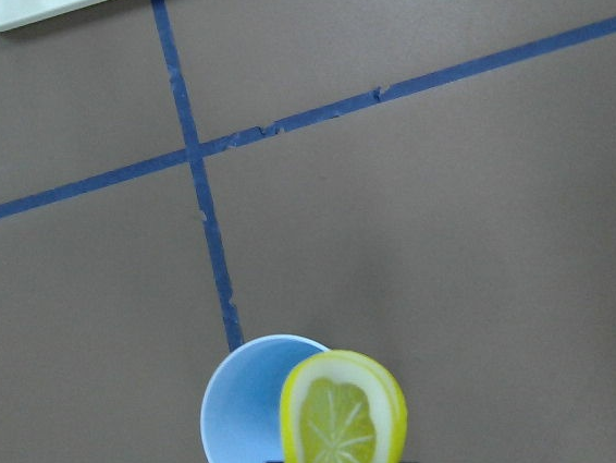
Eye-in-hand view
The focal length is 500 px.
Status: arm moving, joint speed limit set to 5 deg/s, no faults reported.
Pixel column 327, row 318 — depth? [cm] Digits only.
31.5

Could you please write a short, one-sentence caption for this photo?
A cut lemon is seen by a light blue cup above a grey surface marked with blue tape.

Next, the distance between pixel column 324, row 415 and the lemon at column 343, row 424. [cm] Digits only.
0.6

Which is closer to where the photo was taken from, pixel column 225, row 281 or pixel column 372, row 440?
pixel column 372, row 440

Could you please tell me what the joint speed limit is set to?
5 deg/s

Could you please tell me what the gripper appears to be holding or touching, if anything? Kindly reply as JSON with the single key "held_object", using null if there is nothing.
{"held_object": "cut lemon"}

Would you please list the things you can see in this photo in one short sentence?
I can see a cut lemon, a light blue round cup, strips of blue tape on a grey surface, and the edge of a white object at the top left.

